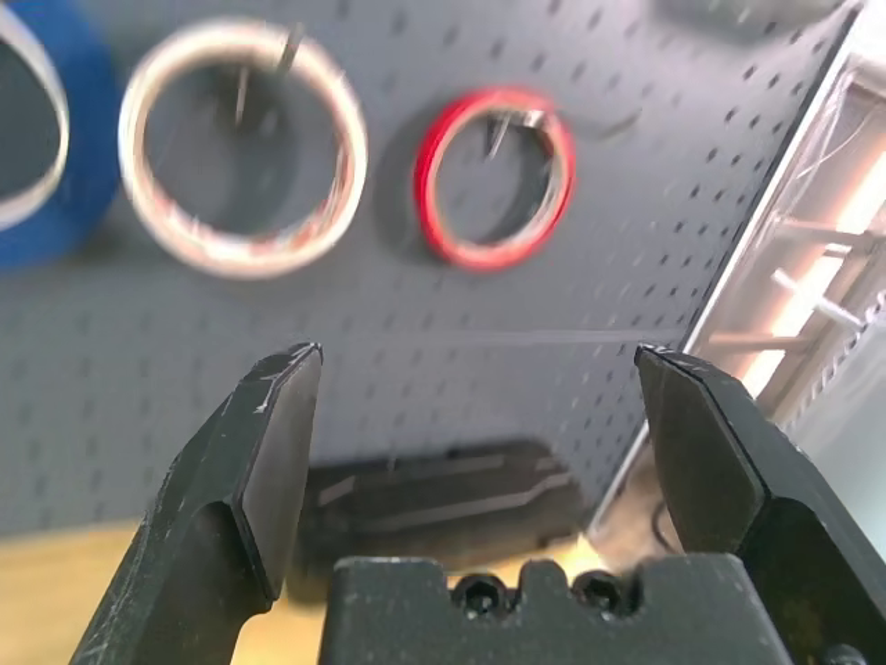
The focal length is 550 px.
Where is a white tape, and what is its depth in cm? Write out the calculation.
Pixel: (134, 144)
Edge pixels: (119, 148), (367, 148)
Apparent span = 367 − 119 = 248 px
True span ≈ 8.9 cm
Depth = focal length × true span / apparent span = 550 × 8.9 / 248 = 19.7 cm
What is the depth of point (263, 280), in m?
0.269
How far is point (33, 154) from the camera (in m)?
0.204
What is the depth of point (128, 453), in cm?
28.8
